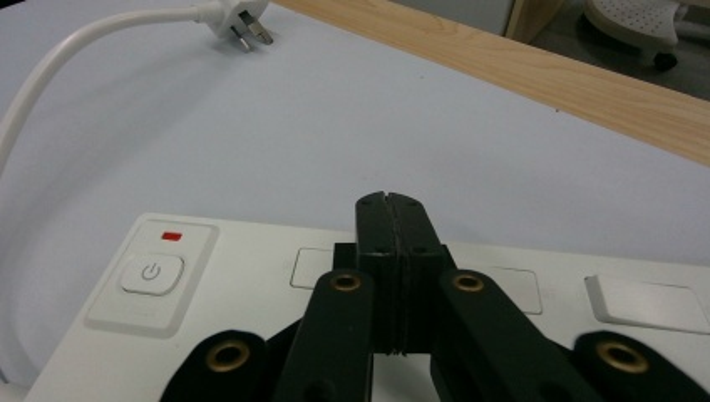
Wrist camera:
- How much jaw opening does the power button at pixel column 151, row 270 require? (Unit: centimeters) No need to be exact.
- around 2 centimeters
